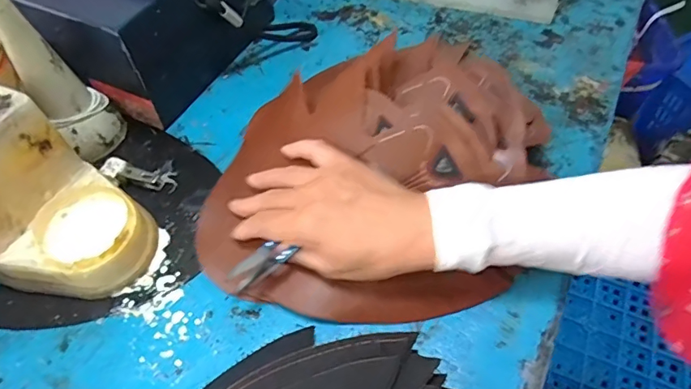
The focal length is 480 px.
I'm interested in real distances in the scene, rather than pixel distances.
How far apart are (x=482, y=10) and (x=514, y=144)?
0.26 m

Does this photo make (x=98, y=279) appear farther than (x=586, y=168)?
No

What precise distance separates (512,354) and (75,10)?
0.43 m

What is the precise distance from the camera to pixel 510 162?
371 millimetres

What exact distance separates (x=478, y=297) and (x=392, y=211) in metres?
0.10

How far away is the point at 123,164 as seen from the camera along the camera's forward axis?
42.6 cm

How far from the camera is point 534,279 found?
0.36 m

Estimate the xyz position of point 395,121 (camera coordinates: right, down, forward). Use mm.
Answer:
(39, -57, 374)

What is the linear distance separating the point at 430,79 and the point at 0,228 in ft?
1.12

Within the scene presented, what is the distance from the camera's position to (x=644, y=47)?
1072 millimetres

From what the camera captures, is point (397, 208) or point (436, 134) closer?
point (397, 208)

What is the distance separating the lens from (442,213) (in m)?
0.32

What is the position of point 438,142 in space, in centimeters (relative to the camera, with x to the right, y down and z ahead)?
(7.0, -3.9, 36.4)

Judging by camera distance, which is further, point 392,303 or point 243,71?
point 243,71

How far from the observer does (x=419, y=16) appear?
569 millimetres

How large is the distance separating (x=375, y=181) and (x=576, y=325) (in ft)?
1.91

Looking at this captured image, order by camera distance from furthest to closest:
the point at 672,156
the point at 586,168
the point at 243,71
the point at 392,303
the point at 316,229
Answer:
the point at 672,156 → the point at 243,71 → the point at 586,168 → the point at 392,303 → the point at 316,229

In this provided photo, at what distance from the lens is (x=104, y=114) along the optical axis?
17.42 inches

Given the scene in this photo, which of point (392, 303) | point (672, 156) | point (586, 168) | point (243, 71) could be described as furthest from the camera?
point (672, 156)

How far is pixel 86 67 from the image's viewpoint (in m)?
0.45

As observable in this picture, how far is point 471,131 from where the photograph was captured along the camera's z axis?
36.4cm

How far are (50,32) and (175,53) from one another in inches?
3.99

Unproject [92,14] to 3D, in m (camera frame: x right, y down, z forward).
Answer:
(-0.203, -0.145, 0.387)
